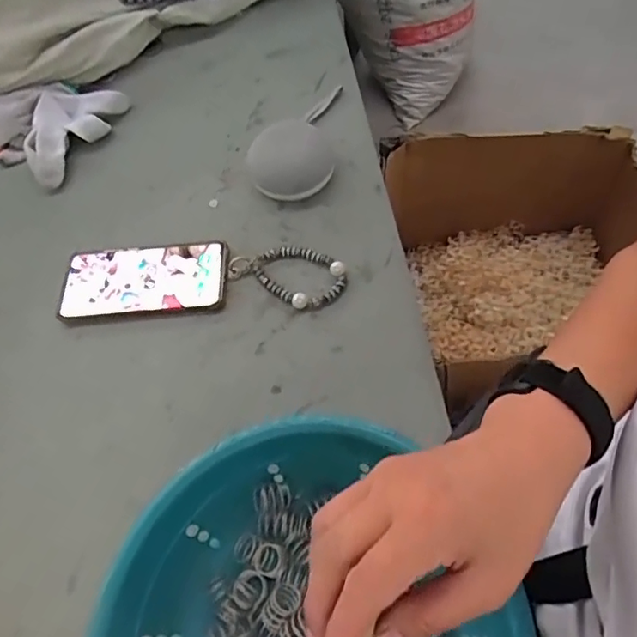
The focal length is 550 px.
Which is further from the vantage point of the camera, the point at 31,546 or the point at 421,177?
the point at 421,177

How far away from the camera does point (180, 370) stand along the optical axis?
54.0 centimetres

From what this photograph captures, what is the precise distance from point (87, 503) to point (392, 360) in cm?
29.2

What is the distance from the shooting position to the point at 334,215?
58.9 cm

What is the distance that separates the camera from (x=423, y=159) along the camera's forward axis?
1.035 m

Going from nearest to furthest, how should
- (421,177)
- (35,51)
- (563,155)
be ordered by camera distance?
(35,51) → (563,155) → (421,177)

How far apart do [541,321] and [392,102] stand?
2.572 ft

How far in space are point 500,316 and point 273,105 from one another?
0.680 meters

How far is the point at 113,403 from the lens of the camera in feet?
1.774

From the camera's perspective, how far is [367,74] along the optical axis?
1.493 meters

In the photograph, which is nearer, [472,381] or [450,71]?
[472,381]

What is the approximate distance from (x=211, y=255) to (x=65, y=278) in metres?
0.153

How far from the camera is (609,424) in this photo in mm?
295

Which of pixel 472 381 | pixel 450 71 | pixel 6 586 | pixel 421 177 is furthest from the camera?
pixel 450 71

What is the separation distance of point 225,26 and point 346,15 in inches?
32.12

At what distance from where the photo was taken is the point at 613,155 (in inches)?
36.99

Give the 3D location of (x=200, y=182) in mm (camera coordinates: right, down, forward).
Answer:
(-140, -164, 644)

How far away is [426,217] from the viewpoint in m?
1.193

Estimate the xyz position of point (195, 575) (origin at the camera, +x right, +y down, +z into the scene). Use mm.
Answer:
(-90, 188, 447)

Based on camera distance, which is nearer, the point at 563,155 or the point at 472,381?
the point at 472,381

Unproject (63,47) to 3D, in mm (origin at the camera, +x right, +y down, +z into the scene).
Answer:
(-327, -348, 681)

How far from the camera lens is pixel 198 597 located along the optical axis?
0.445m

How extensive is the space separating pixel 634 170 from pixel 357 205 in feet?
2.094
